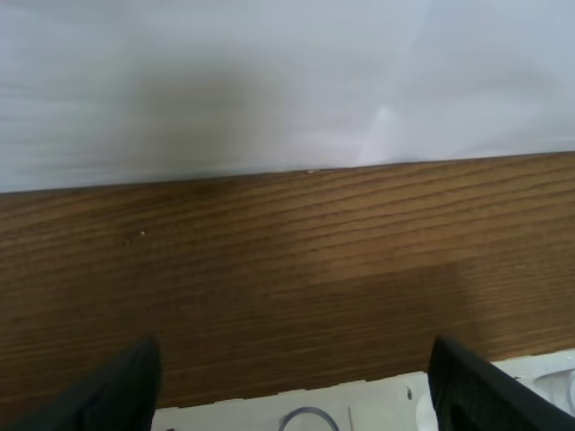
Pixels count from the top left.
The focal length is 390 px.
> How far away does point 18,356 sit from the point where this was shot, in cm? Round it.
~21 centimeters.
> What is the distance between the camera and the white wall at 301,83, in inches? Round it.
~8 inches.
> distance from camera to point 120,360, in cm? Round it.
~8 centimeters.
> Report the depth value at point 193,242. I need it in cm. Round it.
~25 centimeters.
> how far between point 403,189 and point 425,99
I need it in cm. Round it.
~7 centimeters.
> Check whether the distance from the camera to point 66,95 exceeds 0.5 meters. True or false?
False.
